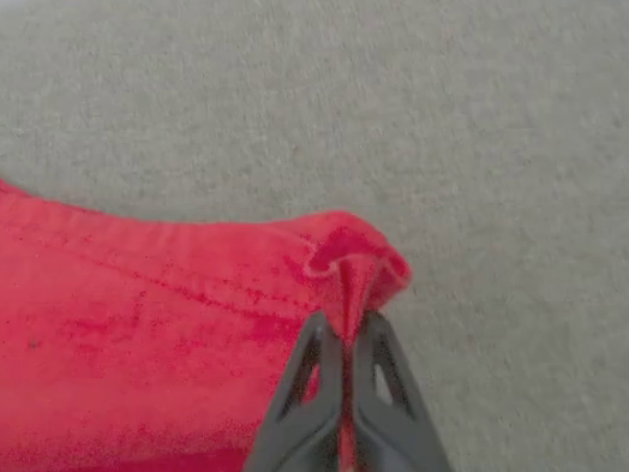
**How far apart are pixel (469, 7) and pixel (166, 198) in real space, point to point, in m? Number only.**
0.147

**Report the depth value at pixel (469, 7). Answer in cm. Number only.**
24.6

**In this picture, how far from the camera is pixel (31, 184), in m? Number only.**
0.233

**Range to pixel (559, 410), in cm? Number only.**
16.2

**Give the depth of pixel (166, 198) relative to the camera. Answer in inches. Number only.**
8.6

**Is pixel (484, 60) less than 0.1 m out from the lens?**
No

